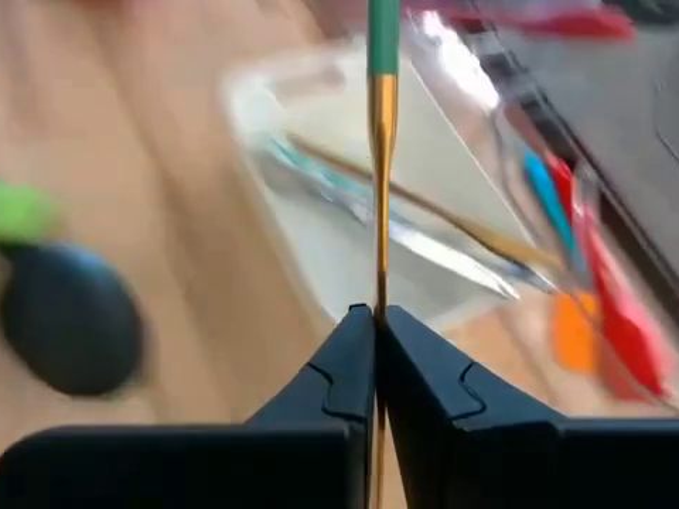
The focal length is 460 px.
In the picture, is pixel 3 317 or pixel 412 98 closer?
pixel 3 317

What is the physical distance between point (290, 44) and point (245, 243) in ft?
0.693

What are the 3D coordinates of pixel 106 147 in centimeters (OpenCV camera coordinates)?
(-17.4, -8.0, 34.3)

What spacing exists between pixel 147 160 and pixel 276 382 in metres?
0.191

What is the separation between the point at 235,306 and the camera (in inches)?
12.42

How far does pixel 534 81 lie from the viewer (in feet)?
1.551

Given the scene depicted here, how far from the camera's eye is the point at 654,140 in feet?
1.554

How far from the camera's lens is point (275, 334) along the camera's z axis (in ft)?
1.029

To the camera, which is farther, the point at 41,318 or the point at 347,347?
the point at 41,318

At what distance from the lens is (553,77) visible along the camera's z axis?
0.481 metres

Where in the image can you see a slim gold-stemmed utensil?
(382,170)

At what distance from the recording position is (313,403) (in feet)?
0.206

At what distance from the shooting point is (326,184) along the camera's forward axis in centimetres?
33.5

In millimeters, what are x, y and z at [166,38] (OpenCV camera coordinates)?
(-151, -188, 398)

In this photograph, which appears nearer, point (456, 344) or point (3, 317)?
point (3, 317)

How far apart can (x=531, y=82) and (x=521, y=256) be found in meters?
0.271

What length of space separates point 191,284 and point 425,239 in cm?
16.0

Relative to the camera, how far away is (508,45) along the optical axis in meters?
0.488
